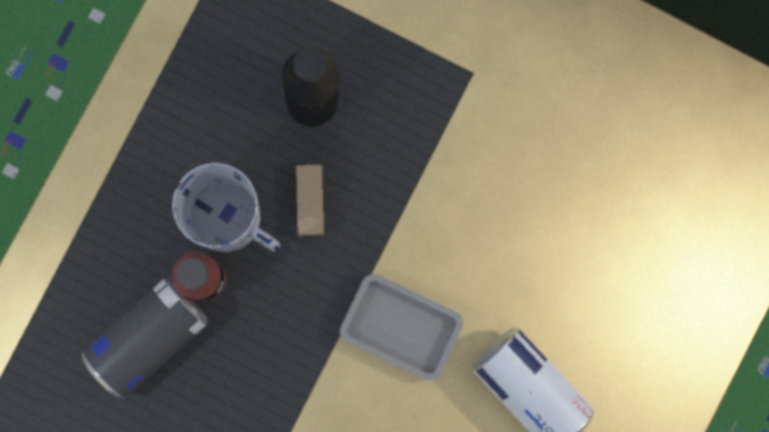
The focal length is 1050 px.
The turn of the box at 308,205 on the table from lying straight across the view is 88 deg.
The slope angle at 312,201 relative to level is 0 deg.
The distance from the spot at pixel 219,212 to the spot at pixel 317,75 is 223 millimetres.
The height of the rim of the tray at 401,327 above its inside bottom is 14 millimetres.
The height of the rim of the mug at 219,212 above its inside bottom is 106 millimetres.
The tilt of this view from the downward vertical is 7 deg.
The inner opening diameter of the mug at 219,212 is 80 millimetres.
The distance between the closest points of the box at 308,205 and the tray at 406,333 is 65 millimetres.
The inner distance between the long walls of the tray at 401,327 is 66 millimetres.
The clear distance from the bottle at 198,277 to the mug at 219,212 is 7 millimetres.
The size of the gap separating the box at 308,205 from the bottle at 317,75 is 45 millimetres.
